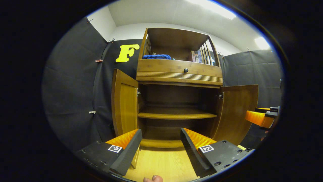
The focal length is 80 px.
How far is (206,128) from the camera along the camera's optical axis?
54.9 centimetres

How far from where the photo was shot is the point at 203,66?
1.456 feet

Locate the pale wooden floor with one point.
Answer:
(163, 164)

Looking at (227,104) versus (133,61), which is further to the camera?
(133,61)

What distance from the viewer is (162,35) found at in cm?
60.4

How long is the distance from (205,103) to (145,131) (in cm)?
64.6

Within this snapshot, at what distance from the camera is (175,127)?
792mm

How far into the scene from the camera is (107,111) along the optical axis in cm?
83.4

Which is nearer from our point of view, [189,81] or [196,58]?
[189,81]

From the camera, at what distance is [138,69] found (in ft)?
1.477

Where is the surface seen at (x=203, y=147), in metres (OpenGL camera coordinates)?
(0.048, -0.071, -0.060)

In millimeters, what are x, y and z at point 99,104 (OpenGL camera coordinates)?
(-769, -172, -791)

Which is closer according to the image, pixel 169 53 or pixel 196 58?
pixel 196 58

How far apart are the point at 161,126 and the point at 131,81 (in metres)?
0.669

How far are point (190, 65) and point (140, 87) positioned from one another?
1.174 ft

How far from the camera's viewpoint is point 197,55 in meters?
0.678

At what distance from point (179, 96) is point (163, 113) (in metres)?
0.343

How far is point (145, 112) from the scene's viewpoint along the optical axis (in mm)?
533
